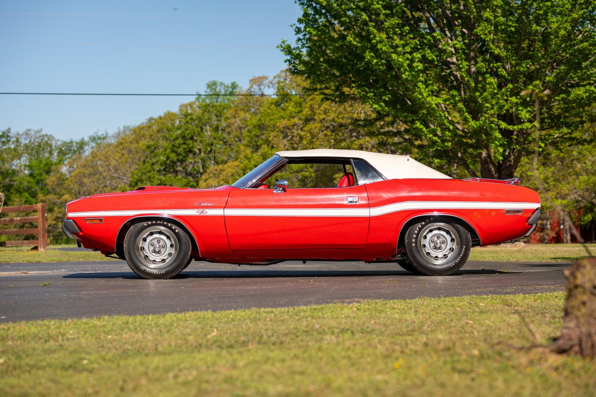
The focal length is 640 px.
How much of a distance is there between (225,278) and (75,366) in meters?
5.27

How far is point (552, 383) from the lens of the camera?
9.91ft

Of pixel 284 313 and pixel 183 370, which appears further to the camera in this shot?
pixel 284 313

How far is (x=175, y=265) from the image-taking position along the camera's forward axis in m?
8.40

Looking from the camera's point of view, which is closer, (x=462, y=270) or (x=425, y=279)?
(x=425, y=279)

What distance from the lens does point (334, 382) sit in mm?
3051

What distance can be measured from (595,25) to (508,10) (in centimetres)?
262

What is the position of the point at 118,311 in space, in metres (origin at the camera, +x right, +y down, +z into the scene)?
(-1.57, 0.99, 5.63)

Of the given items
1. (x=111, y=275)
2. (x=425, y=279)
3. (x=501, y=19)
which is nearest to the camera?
(x=425, y=279)

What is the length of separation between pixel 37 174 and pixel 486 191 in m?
77.7

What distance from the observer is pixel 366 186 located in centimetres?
847

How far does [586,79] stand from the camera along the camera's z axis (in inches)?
760

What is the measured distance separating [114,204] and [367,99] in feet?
44.3

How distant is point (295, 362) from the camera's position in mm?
3436

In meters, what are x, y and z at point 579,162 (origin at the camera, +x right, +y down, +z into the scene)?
(17.43, -2.24, 39.91)

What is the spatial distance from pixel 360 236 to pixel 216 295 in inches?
91.2

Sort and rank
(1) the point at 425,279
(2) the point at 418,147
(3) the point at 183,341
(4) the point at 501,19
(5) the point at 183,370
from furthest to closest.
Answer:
(2) the point at 418,147 > (4) the point at 501,19 > (1) the point at 425,279 > (3) the point at 183,341 > (5) the point at 183,370

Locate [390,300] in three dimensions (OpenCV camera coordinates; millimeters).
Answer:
(877, 959, 6078)

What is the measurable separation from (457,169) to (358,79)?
1567 cm

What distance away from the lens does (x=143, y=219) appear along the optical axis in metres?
8.45

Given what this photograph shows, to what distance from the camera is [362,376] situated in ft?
10.3

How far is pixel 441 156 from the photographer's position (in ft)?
75.5

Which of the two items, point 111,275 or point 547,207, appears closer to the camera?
point 111,275
